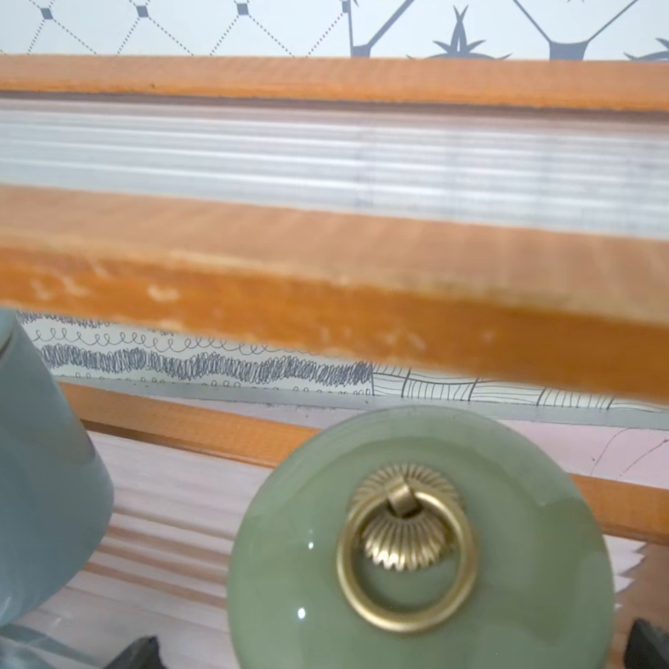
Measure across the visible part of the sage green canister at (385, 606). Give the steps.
Actual size ≈ 7.0 cm
Opposite edges: (229, 606), (613, 606)
Size in pixels = 613 - 229 = 384 px
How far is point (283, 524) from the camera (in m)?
0.094
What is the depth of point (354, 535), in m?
0.082
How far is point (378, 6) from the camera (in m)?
0.296
